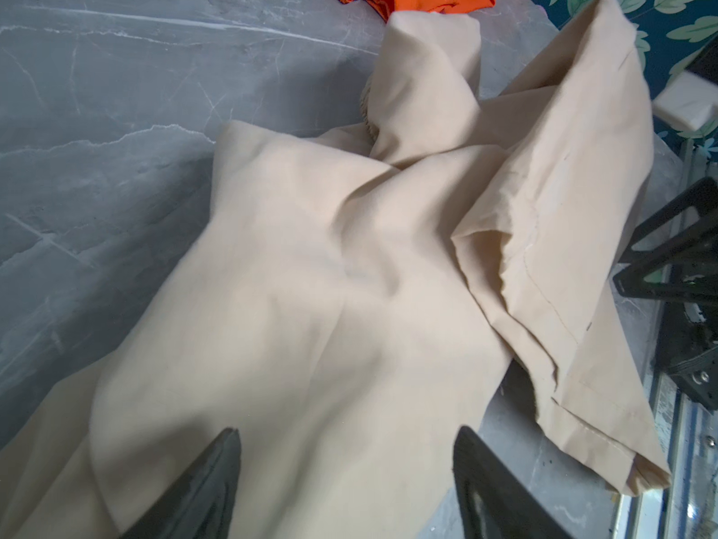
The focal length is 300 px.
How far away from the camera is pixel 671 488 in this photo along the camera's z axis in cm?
26.0

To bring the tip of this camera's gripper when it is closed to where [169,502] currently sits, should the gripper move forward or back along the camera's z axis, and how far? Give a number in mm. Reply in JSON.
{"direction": "back", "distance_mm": 31}

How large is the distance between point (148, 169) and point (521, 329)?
24.4cm

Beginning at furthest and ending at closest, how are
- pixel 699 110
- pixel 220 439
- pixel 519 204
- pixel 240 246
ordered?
pixel 699 110
pixel 519 204
pixel 240 246
pixel 220 439

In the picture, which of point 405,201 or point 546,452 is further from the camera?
point 546,452

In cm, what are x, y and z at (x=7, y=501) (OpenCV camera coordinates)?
(-15.1, 9.4, 12.2)

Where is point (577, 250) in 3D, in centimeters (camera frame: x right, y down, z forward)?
(13.4, -1.1, 18.9)

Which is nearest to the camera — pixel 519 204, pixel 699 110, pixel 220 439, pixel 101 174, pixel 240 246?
pixel 220 439

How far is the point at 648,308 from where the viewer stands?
33.0 cm

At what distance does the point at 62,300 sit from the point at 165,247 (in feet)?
0.18

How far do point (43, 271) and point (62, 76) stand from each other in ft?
0.40

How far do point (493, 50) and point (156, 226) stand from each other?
415 mm

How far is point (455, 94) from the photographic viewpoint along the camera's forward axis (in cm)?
18.0

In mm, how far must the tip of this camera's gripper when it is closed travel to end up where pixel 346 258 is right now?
77

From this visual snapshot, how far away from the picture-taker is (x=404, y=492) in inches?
5.31

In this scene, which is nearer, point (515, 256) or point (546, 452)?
point (515, 256)

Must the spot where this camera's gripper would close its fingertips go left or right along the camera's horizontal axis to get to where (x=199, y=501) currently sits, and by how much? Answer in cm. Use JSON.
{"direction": "left", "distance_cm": 3.2}

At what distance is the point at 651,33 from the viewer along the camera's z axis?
0.46 metres

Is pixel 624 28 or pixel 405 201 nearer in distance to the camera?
pixel 405 201

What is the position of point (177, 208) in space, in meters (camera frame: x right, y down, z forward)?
(-0.115, -0.036, 0.186)

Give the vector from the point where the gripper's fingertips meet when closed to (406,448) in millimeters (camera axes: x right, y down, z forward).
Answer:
(25, 25, 44)

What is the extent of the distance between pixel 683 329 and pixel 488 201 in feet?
1.08

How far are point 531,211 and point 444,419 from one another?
0.11m

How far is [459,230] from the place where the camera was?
0.516 ft

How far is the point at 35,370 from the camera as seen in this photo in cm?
13.9

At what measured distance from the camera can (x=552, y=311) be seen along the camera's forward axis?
180 mm

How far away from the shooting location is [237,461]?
8.7cm
